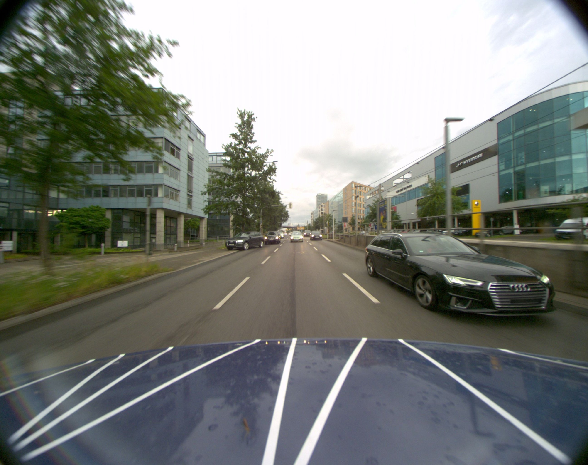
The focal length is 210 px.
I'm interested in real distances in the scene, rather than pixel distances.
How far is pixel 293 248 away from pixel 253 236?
12.6 ft

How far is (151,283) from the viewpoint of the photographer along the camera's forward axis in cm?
694

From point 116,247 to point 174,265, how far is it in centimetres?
2705

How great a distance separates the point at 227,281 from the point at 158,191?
3367 cm

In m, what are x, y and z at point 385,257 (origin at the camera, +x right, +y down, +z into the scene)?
(2.47, 0.62, 5.66)

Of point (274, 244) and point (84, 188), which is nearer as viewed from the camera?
point (84, 188)

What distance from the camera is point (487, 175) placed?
3832 cm

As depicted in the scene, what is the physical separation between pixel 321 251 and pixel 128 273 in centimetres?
1218

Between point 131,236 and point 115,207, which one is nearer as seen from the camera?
point 115,207

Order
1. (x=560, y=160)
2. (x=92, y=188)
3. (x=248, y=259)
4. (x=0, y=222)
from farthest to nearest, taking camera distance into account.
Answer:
1. (x=560, y=160)
2. (x=0, y=222)
3. (x=248, y=259)
4. (x=92, y=188)

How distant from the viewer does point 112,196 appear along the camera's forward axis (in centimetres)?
3012

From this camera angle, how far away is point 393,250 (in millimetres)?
7440

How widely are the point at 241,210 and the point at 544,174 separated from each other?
145 ft

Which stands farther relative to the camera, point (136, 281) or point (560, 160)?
point (560, 160)

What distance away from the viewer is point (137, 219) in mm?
34639

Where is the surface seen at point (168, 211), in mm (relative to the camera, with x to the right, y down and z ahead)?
(-20024, -3739, 32569)

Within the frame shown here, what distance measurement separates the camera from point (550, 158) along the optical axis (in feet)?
99.1

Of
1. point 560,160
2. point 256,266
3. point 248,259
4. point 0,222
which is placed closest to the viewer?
point 256,266

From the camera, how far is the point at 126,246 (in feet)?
86.7

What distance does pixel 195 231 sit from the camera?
5942 centimetres

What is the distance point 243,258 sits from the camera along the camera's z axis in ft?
44.1

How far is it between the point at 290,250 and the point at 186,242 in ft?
112

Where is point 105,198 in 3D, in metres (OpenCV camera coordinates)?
(-26.98, -5.15, 29.40)
